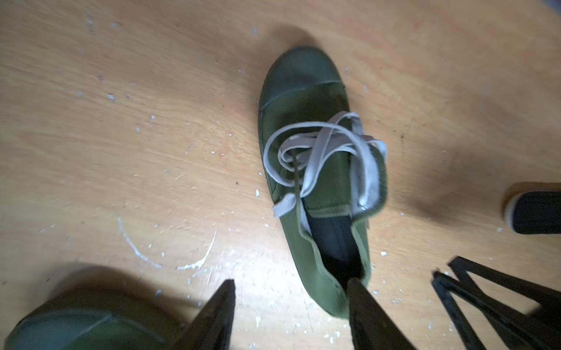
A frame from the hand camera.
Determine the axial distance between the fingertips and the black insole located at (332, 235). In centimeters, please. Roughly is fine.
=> 8 cm.
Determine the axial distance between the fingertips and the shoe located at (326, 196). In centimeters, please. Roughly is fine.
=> 9 cm.
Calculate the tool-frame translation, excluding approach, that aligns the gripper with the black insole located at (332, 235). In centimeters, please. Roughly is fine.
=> Right by 4 cm; down by 4 cm.
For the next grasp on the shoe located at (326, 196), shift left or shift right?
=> Right.
